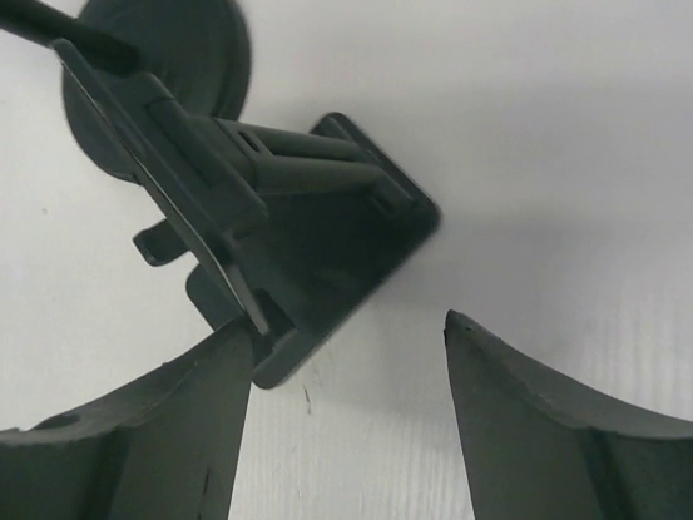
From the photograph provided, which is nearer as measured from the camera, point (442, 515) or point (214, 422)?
point (214, 422)

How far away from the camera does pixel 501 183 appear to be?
0.632 ft

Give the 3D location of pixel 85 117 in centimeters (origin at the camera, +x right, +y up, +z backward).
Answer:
(-14.0, 7.7, -26.4)

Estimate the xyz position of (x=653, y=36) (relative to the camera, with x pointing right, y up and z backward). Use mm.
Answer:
(111, 80, -174)

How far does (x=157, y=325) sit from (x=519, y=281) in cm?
18.2

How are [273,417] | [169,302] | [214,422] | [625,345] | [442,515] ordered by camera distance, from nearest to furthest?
1. [214,422]
2. [625,345]
3. [442,515]
4. [273,417]
5. [169,302]

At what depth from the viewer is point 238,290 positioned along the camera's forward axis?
0.376 feet

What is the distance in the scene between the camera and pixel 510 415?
0.290 feet

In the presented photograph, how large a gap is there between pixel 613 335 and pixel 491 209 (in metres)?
0.064

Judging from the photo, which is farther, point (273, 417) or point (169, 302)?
point (169, 302)

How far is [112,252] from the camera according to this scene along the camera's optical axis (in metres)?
0.270

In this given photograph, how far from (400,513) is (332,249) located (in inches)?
4.54

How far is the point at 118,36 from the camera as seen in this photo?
248 mm

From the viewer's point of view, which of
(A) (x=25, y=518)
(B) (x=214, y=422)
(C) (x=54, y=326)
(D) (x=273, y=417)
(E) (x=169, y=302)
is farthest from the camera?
(C) (x=54, y=326)

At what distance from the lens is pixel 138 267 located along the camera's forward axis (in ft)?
0.861

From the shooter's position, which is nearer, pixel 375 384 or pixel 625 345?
pixel 625 345

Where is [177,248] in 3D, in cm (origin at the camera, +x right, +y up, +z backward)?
(-6.5, 0.4, -18.9)

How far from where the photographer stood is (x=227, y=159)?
4.45 inches

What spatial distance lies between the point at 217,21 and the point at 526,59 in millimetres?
140

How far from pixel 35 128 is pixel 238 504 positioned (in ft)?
0.811

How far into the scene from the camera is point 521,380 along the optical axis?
91mm

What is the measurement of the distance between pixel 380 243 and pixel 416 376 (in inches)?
2.27

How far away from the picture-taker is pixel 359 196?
0.668 ft
